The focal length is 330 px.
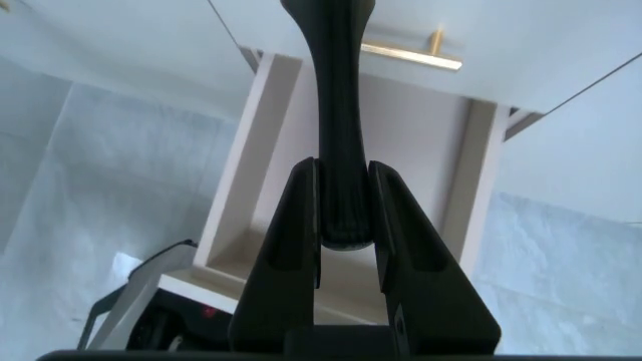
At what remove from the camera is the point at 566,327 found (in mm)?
842

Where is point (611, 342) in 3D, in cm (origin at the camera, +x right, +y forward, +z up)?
(74.0, 82.7, -41.3)

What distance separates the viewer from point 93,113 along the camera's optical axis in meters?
1.090

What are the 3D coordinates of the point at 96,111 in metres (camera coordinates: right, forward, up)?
(-0.742, 1.089, 0.226)

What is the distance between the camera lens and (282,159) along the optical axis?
0.600 meters

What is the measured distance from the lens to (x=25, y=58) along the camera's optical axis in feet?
2.779

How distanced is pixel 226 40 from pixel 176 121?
27.64 inches

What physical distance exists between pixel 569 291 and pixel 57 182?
5.128 feet

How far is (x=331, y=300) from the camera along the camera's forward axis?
47.9cm

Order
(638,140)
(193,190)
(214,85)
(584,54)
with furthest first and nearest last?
(193,190)
(214,85)
(638,140)
(584,54)

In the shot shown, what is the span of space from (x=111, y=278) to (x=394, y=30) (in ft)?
3.669

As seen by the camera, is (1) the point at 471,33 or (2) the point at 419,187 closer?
(1) the point at 471,33

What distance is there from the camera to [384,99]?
602 mm

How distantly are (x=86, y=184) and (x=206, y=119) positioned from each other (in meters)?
0.452

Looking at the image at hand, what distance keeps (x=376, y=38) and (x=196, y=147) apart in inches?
32.58

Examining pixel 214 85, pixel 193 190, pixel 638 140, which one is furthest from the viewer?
pixel 193 190

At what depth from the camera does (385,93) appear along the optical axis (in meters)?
0.604

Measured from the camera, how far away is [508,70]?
1.154 ft

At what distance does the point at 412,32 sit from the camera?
0.324 metres

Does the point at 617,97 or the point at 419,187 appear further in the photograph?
the point at 419,187

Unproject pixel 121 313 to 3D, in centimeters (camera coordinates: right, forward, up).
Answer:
(-44.3, 73.3, -30.1)

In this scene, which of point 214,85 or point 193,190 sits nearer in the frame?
point 214,85

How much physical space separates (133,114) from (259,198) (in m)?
0.738
